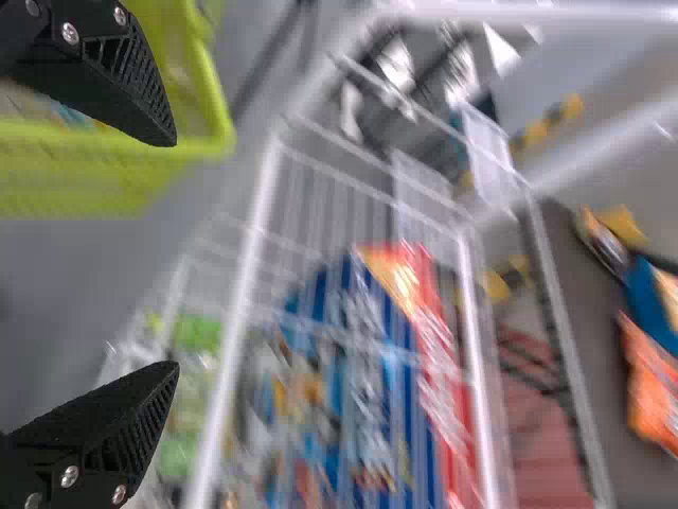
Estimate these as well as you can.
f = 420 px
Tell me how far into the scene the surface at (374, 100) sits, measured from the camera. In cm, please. The estimated depth of the surface at (374, 100) from the camera is 224.5 centimetres.
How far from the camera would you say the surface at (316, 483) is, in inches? The distance between the lens and the surface at (316, 483) is 14.8 inches.
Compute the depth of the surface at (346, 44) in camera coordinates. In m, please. From the viewpoint of this photo, the surface at (346, 44) is 0.308 metres away.
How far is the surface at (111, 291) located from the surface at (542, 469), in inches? A string stretched from the surface at (111, 291) to the surface at (542, 469) would measure 74.5 inches.
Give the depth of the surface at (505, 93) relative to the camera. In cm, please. The surface at (505, 93) has a depth from the camera of 206.7 centimetres.
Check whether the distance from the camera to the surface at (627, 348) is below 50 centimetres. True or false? False
